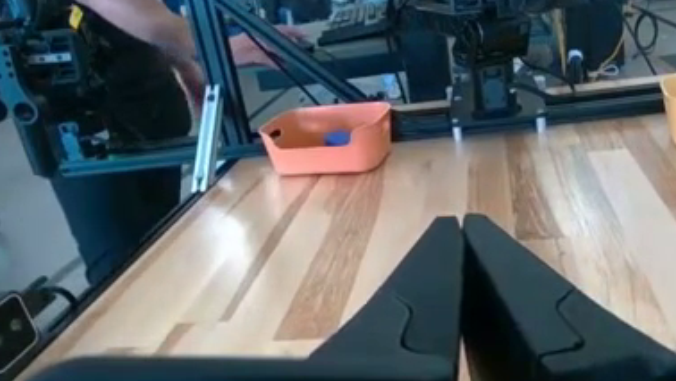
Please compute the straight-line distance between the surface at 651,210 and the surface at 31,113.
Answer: 748mm
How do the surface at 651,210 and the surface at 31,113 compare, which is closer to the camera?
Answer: the surface at 651,210
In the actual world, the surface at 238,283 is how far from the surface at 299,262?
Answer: 54mm
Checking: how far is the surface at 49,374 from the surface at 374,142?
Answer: 652mm
